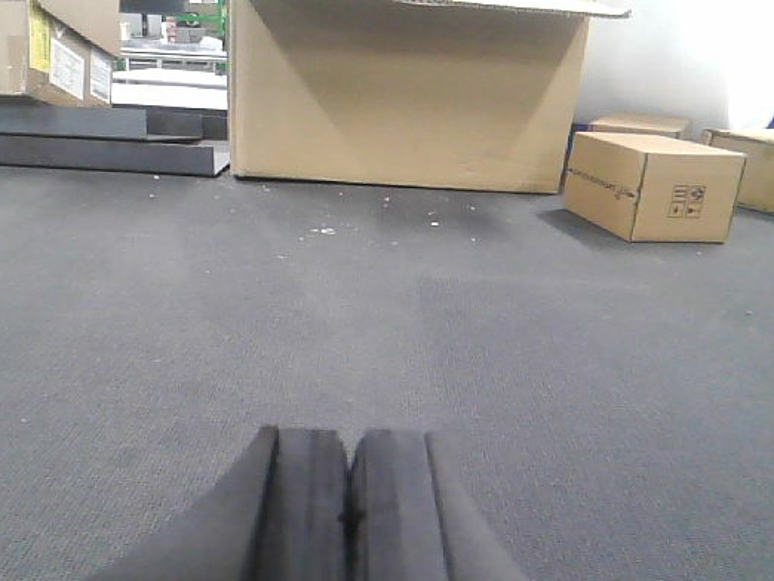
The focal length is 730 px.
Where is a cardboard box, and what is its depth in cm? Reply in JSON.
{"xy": [650, 188], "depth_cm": 76.0}
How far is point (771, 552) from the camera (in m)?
0.325
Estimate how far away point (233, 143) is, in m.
0.929
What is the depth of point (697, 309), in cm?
61.2
